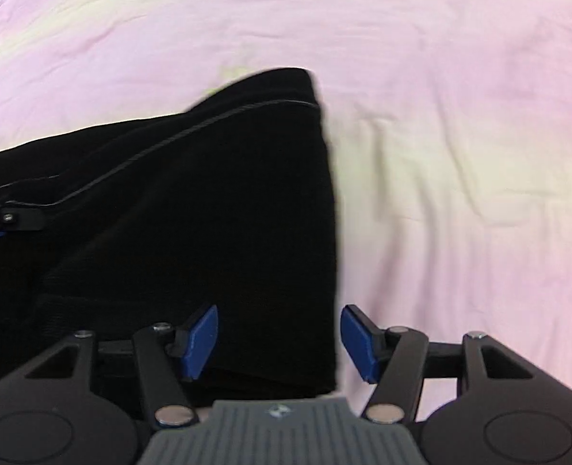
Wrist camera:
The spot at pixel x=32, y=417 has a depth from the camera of 4.8 cm.
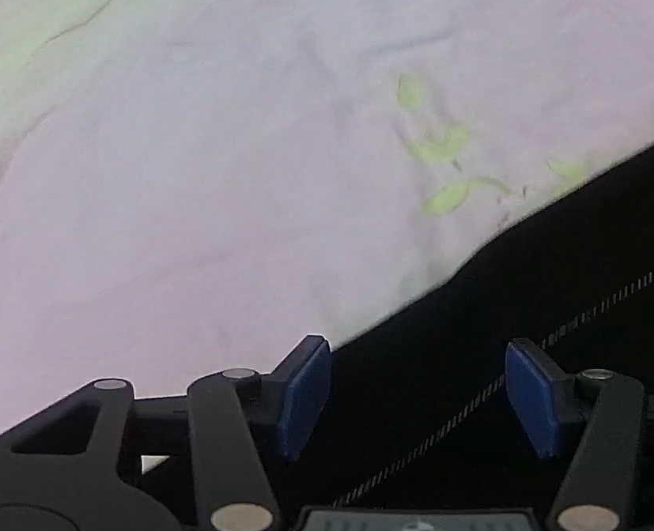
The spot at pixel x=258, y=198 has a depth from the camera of 31.0 cm.
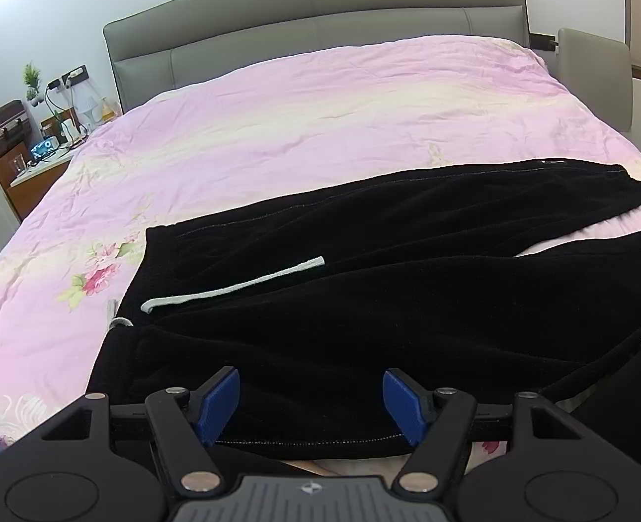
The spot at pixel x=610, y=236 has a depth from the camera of 41.2 cm.
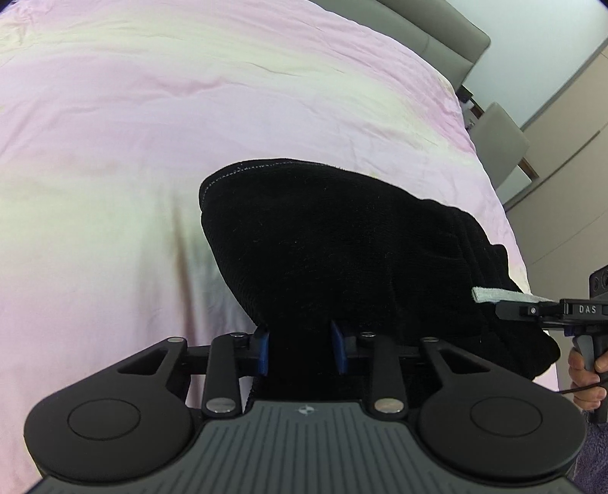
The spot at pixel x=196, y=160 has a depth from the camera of 29.3 cm.
